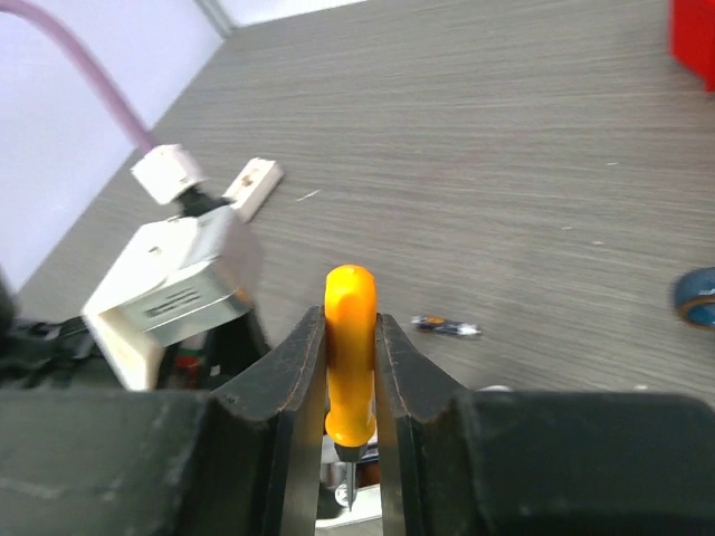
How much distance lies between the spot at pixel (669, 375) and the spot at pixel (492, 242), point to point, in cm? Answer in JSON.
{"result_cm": 12.9}
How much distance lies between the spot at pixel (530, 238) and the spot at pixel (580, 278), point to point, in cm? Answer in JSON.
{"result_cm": 4.4}
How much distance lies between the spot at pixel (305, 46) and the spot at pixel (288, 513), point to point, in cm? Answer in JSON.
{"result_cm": 64.1}
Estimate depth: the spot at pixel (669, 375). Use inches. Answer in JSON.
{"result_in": 8.5}
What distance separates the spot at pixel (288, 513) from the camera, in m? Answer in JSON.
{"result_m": 0.069}
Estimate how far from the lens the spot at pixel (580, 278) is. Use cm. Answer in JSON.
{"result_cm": 26.2}
